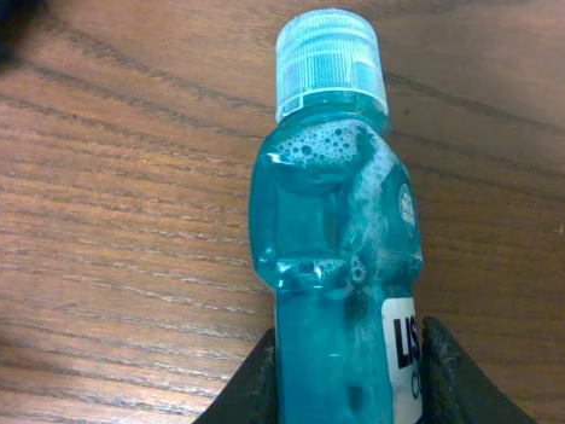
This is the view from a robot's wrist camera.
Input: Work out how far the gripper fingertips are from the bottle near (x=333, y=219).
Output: 0.037 m
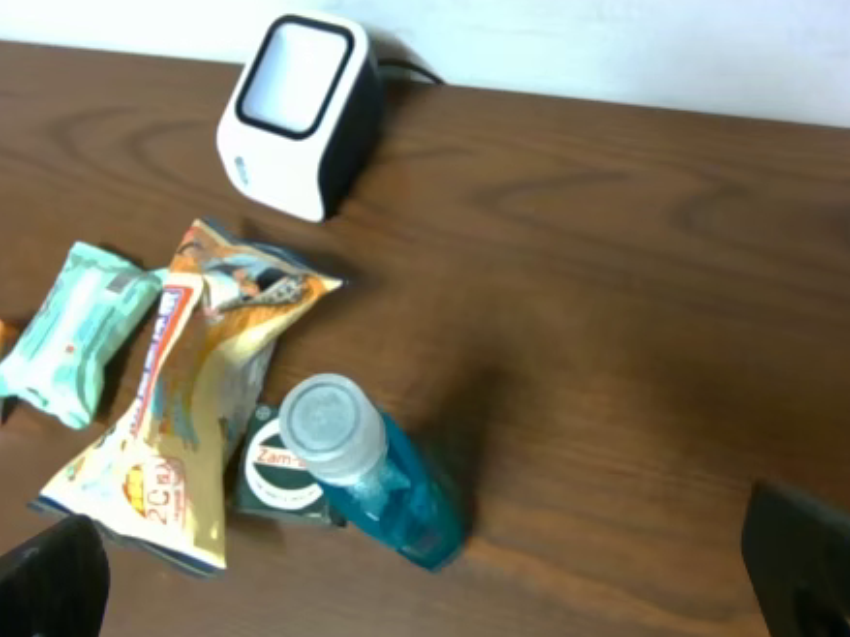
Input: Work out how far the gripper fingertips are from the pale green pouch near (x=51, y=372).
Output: 0.382 m
